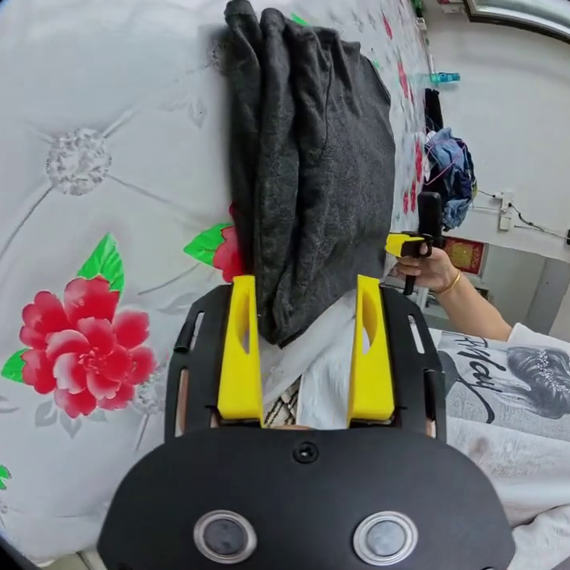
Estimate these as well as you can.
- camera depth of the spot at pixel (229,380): 0.072 m
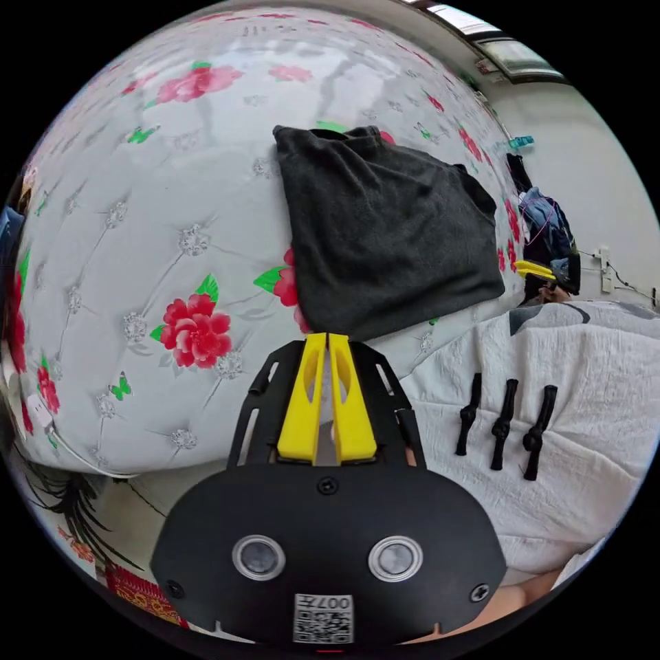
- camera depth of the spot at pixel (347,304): 0.225 m
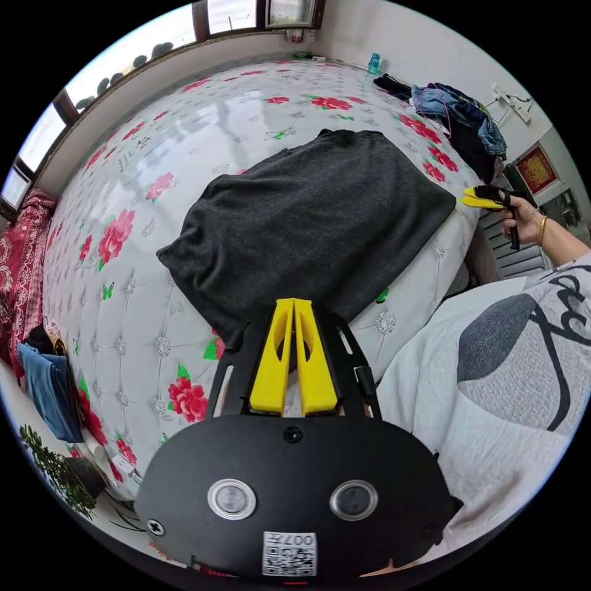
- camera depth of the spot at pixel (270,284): 0.228 m
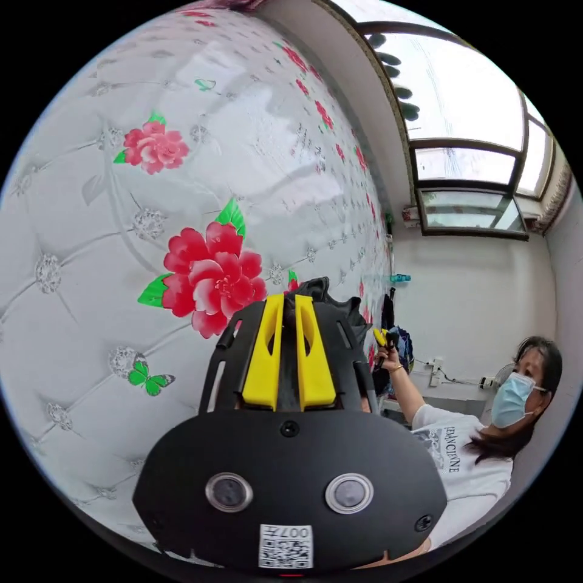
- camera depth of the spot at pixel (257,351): 0.078 m
